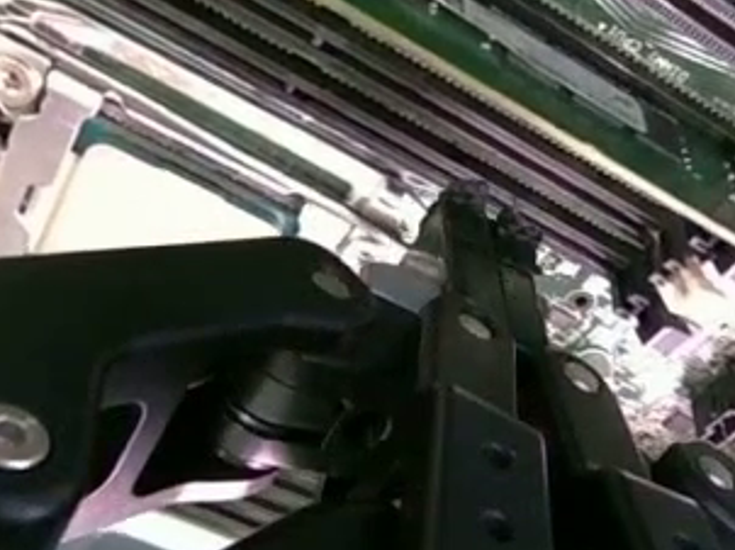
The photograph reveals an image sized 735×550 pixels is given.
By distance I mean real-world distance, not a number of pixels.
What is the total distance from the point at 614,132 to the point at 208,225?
0.255 feet

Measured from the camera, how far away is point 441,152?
0.556 feet

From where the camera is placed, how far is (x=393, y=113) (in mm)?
168

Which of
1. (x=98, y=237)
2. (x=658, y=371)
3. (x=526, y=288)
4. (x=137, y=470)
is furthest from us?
(x=658, y=371)

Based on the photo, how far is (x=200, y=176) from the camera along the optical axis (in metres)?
0.177

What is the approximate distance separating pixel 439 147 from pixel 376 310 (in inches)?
2.28

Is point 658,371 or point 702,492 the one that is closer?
point 702,492

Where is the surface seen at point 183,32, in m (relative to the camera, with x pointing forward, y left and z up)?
(0.161, 0.030, 0.040)

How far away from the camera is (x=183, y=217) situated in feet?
0.590

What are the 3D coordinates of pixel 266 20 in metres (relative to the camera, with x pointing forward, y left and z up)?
(0.156, 0.016, 0.040)

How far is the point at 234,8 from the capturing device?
0.155 metres

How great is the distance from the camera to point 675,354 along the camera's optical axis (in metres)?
0.201

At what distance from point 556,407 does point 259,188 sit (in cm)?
8.4

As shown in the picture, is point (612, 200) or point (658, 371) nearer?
point (612, 200)

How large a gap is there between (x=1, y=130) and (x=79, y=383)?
0.110 m

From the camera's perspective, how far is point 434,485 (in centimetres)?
8.2

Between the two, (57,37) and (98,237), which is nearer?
(57,37)

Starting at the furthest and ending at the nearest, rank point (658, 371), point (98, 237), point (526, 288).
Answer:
point (658, 371) > point (98, 237) > point (526, 288)

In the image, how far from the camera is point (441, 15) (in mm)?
135

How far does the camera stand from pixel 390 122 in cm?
16.7

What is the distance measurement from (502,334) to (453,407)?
0.027 m

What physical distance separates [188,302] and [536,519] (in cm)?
4.0

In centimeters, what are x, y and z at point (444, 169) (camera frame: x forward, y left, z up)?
(17.4, -1.4, 1.9)
